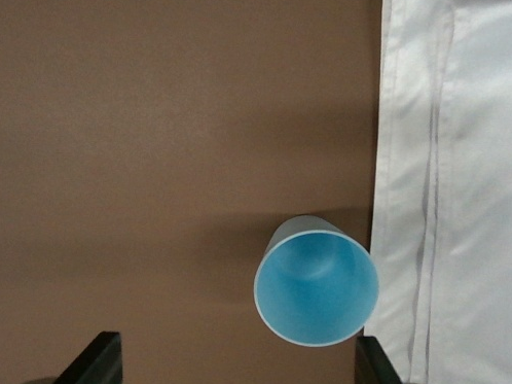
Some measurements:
- where's the blue cup relative to the fingertips? xyz in millimetres, axes x right, y down, z forward
= (53, -3, 159)
